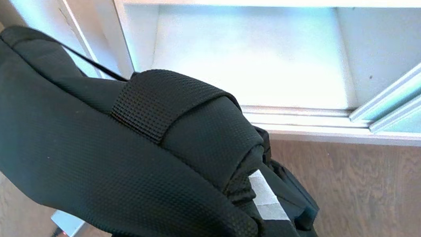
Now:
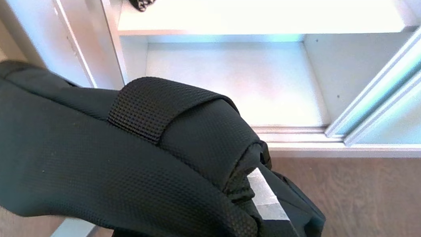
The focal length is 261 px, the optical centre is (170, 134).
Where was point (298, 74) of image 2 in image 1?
[326, 48]
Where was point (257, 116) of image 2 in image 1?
[275, 96]
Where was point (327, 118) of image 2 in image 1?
[354, 100]
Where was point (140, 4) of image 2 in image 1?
out of view
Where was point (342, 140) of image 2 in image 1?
[368, 126]
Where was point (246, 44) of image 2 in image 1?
[269, 9]
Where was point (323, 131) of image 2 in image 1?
[347, 115]
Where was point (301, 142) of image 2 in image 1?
[321, 126]
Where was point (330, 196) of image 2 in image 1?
[346, 185]
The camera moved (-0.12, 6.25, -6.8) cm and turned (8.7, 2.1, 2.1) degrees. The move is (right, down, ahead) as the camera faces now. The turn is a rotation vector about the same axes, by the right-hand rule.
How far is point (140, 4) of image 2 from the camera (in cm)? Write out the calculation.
In image 1: out of view, so can't triangulate
Estimated depth ≈ 68.6 cm
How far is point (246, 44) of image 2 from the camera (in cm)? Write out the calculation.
In image 1: (269, 9)
Lens distortion: small
With the camera's turn undone = (269, 9) rotated by (-8.7, -2.1, -2.1) degrees = (249, 53)
Disparity in y = 53 - 44 = 9 px, too small to triangulate
Estimated depth ≈ 127.7 cm
